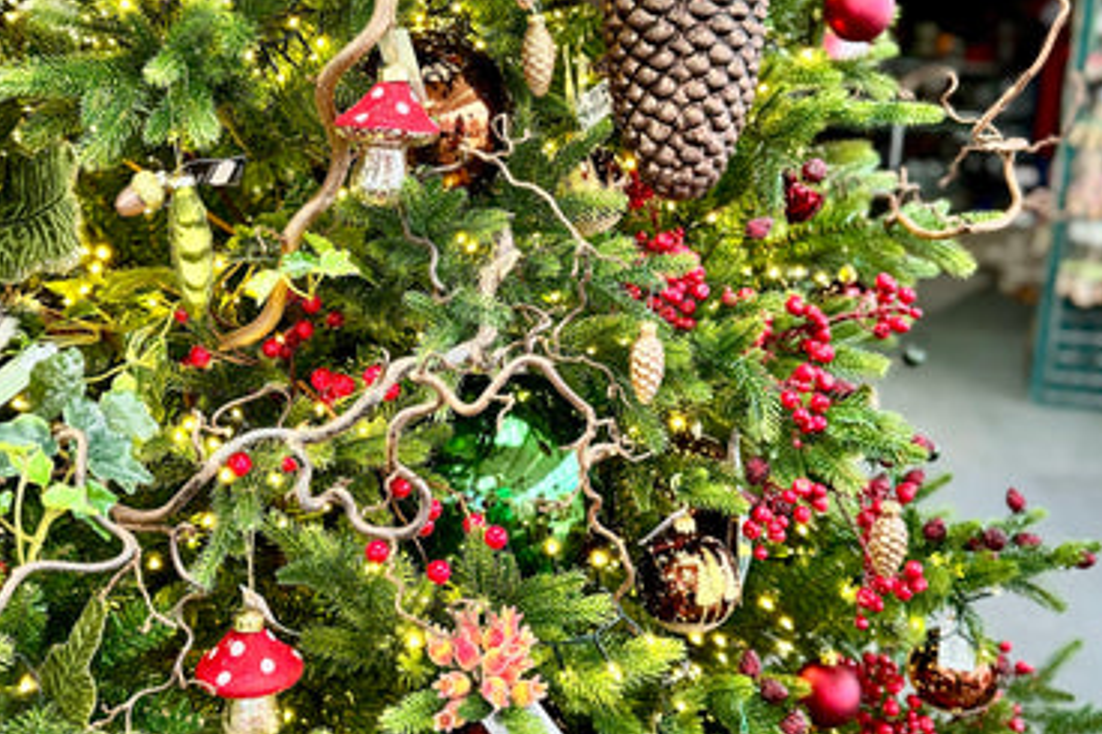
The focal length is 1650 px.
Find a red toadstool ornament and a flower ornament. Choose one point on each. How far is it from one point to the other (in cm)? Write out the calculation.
Red toadstool ornament: at (387, 136), depth ≈ 106.1 cm
Flower ornament: at (483, 663), depth ≈ 112.0 cm
Difference in the image plane ≈ 35.8 cm
Depth difference = 112.0 - 106.1 = 5.9 cm
Distance = √(difference in the image plane² + depth difference²) = √(35.8² + 5.9²) = 36.3 cm
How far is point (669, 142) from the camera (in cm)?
125.5
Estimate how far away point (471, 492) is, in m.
1.373
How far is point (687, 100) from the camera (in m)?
1.247
